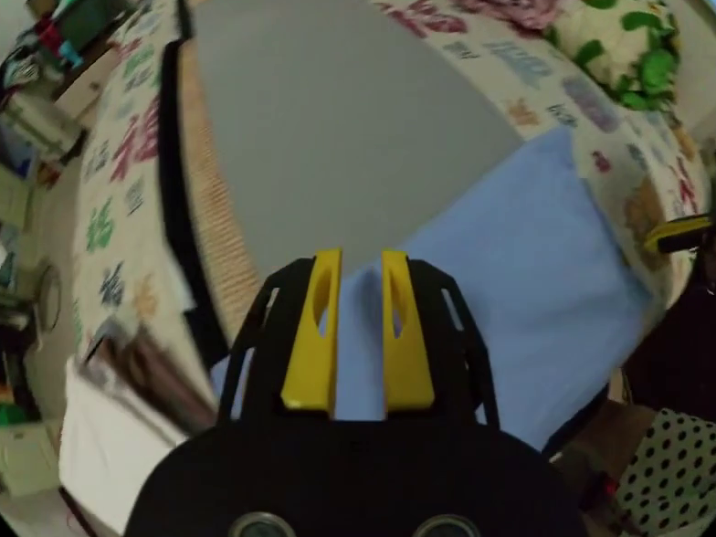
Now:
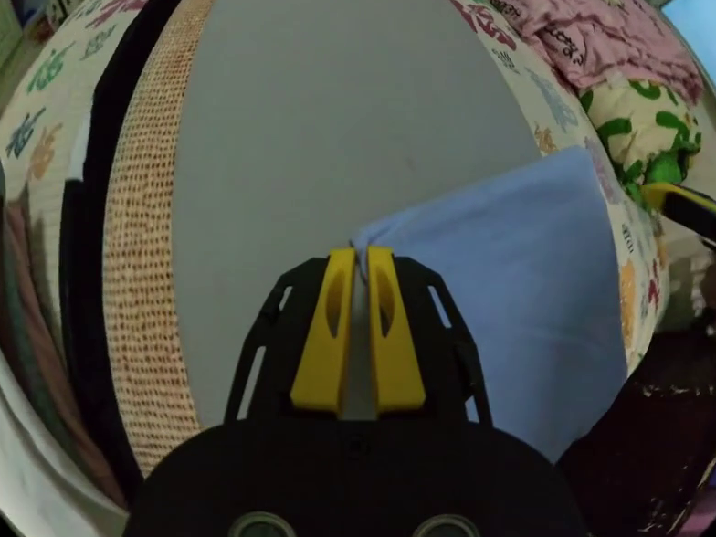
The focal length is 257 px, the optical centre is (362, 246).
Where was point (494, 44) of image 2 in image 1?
[444, 38]
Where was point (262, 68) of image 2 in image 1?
[277, 180]
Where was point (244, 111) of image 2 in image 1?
[282, 221]
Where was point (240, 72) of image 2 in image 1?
[264, 191]
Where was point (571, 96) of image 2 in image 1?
[536, 42]
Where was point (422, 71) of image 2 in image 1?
[390, 118]
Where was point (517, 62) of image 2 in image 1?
[472, 44]
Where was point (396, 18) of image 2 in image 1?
[352, 72]
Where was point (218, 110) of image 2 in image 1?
[265, 227]
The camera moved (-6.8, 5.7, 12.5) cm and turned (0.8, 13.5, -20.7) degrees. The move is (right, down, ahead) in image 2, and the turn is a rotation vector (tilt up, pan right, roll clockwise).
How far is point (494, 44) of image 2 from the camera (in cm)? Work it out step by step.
Same point in image 1: (444, 38)
Lens distortion: too large to triangulate
Depth by eye ≈ 49.8 cm
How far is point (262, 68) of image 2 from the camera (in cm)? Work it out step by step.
Same point in image 1: (277, 180)
Lens distortion: too large to triangulate
Depth by eye ≈ 27.6 cm
